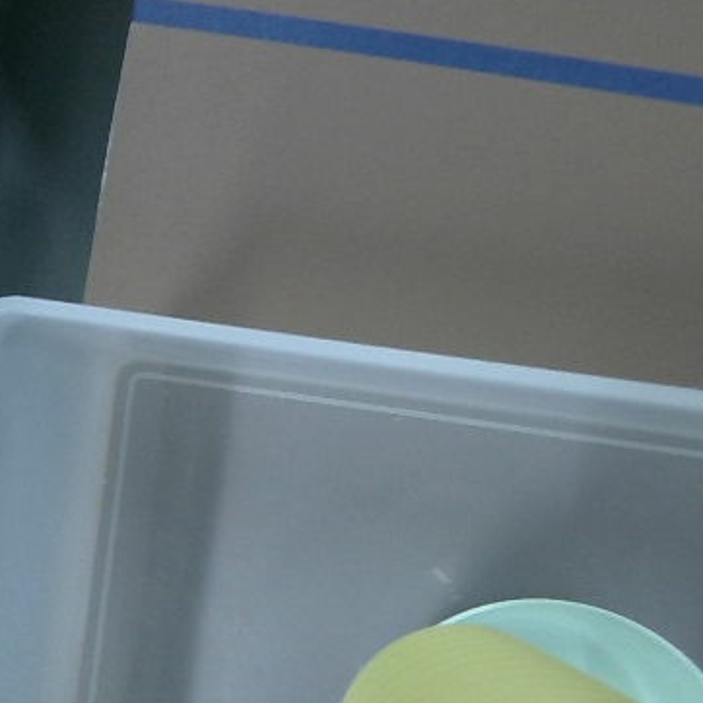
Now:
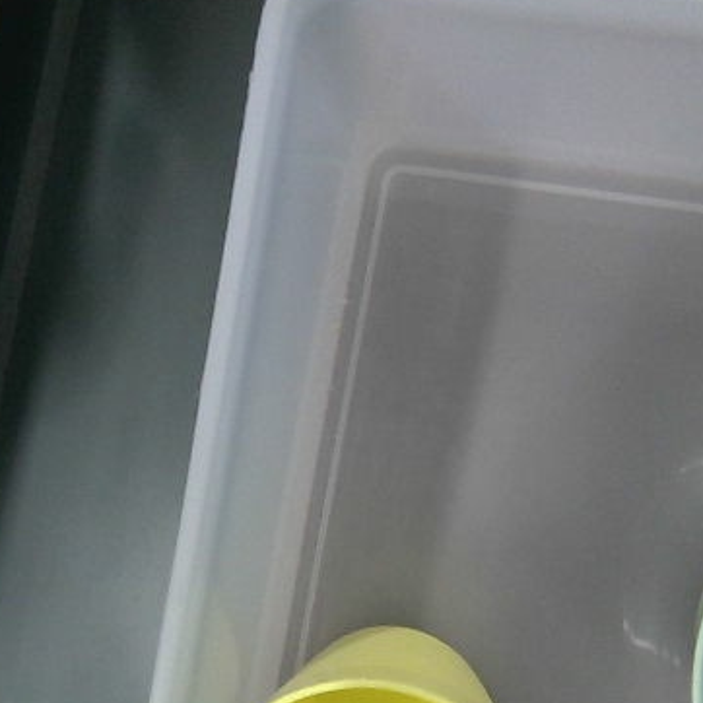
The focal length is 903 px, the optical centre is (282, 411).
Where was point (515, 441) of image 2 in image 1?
[238, 587]
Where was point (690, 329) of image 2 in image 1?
[362, 499]
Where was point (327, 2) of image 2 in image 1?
[19, 331]
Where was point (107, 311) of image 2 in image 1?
hidden
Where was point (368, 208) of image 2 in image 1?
[119, 407]
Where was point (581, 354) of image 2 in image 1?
[284, 519]
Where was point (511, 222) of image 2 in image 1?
[228, 417]
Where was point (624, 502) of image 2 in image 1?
[320, 631]
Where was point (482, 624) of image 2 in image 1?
out of view
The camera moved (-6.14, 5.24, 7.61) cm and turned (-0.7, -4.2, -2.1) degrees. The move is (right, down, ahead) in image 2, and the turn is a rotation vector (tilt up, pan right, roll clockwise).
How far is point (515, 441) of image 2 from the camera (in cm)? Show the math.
Match in image 1: (238, 587)
Lens distortion: small
Without the rotation = (238, 587) rotated by (0.7, 4.2, 2.1) degrees = (298, 575)
Shift in x = 298 - 515 = -217 px
Pixels from centre = 298 - 282 = 16 px
Depth = (focal length * move right - pixels from centre * move ahead) / shift = (903 * (-6.14) - 16 * 7.61) / (-217) = (-5544.42 - 121.76) / (-217) = -5666.18 / (-217) = 26.1 cm
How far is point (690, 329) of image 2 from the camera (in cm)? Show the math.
Match in image 1: (362, 499)
Lens distortion: small
Without the rotation = (362, 499) rotated by (0.7, 4.2, 2.1) degrees = (426, 493)
Shift in x = 426 - 690 = -264 px
Pixels from centre = 426 - 282 = 144 px
Depth = (focal length * move right - pixels from centre * move ahead) / shift = (903 * (-6.14) - 144 * 7.61) / (-264) = (-5544.42 - 1095.84) / (-264) = -6640.26 / (-264) = 25.2 cm
